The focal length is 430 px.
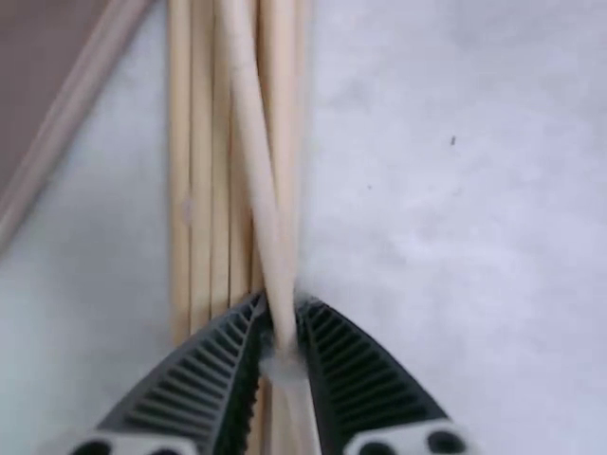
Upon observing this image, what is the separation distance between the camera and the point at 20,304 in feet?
0.461

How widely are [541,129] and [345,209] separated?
0.053m

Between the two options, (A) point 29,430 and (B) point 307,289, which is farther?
(A) point 29,430

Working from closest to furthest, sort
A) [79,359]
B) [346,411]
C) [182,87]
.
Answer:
[346,411] < [182,87] < [79,359]

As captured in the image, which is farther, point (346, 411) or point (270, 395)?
point (270, 395)

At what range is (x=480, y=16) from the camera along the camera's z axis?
0.338ft

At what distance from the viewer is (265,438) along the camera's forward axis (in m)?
0.135

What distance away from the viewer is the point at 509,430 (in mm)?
137

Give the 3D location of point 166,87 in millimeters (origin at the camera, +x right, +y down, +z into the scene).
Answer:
(-37, -38, 115)

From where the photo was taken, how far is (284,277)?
116 mm

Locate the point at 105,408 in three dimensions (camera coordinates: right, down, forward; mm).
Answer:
(-69, 63, 150)

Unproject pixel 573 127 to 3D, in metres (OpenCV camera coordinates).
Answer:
(0.068, -0.026, 0.108)

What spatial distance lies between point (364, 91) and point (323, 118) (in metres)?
0.012

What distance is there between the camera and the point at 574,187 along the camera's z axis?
0.113 meters

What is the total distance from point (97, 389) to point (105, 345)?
0.019m

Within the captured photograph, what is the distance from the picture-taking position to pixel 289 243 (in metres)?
0.118

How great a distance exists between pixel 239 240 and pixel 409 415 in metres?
0.062

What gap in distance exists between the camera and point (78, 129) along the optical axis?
120 millimetres

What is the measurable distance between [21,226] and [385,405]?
0.383ft

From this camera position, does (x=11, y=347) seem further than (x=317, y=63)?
Yes

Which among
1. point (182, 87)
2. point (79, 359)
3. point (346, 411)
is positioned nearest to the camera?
point (346, 411)

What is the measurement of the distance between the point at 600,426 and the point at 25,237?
189 mm

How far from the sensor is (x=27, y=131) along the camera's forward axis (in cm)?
12.0
